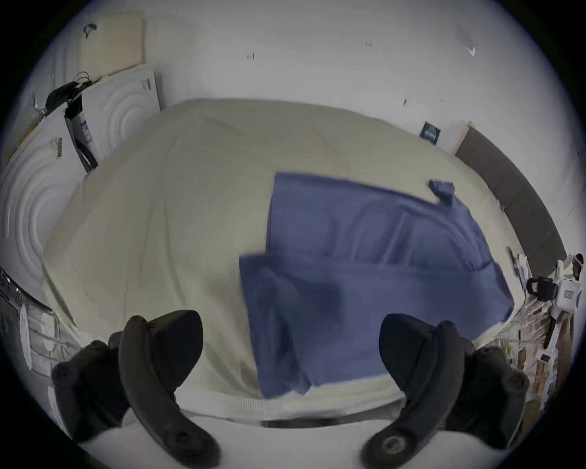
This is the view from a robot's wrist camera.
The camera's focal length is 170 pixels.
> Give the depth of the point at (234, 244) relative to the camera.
Roughly 0.223 m.
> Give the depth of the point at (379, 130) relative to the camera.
Roughly 0.637 m.
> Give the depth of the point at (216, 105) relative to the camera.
Roughly 0.615 m.
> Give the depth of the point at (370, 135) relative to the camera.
Roughly 0.554 m.
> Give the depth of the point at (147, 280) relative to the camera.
Roughly 0.175 m.
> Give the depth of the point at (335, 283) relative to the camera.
Roughly 0.208 m.
